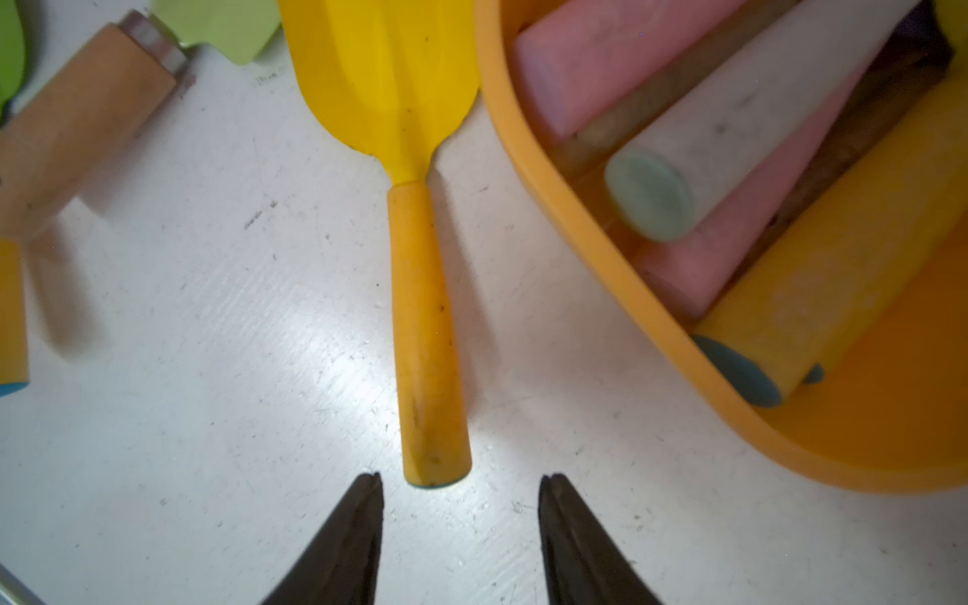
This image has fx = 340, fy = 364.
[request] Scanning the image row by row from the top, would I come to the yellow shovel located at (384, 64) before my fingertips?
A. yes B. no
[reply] A
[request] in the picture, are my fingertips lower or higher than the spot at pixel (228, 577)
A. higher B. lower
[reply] A
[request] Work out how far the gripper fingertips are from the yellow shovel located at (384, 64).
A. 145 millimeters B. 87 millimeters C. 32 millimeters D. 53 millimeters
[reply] A
